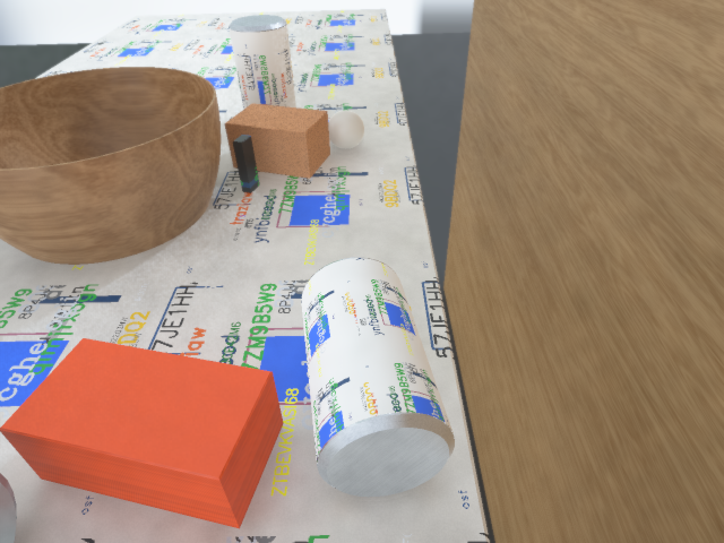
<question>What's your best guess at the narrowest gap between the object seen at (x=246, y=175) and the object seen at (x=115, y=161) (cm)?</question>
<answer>1.0 centimetres</answer>
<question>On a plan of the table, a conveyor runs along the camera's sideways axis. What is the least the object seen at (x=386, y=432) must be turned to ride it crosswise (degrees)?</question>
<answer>8°</answer>
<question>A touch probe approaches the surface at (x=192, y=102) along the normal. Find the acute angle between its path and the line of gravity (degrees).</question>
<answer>82°</answer>
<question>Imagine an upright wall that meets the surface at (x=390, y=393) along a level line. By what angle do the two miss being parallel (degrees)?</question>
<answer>83°</answer>
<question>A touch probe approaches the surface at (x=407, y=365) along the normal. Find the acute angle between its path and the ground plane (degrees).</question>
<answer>61°</answer>
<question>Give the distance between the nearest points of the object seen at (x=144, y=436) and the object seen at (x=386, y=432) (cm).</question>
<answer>1.8 centimetres</answer>
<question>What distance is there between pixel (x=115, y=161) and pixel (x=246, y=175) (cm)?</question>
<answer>15.0 centimetres</answer>
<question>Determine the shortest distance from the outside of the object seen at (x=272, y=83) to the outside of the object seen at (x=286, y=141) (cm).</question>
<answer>3.4 centimetres</answer>
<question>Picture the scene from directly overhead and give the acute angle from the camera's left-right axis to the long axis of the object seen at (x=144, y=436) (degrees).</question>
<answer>13°</answer>
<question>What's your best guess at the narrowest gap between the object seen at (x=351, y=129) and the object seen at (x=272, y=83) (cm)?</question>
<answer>7.0 centimetres</answer>
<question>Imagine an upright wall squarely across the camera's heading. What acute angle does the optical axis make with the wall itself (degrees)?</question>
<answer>51°</answer>
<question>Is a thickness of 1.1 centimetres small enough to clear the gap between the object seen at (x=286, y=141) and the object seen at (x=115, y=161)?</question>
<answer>Yes</answer>
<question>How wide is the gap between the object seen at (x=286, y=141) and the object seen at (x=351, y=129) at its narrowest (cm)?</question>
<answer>0.5 centimetres</answer>
